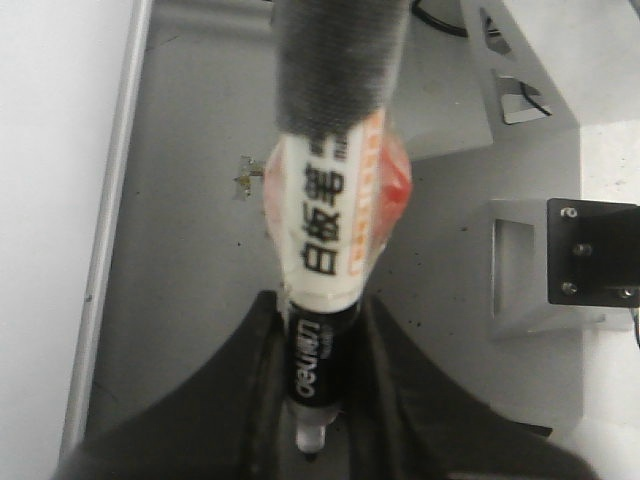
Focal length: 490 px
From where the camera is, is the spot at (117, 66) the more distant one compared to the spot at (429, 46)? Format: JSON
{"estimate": false}
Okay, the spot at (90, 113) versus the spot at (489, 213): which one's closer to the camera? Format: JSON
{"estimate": "spot at (90, 113)"}
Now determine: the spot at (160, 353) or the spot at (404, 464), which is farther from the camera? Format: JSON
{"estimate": "spot at (160, 353)"}
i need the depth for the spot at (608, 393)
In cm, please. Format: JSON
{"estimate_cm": 42.6}
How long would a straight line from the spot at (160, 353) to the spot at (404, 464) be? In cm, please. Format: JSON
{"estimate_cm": 102.6}
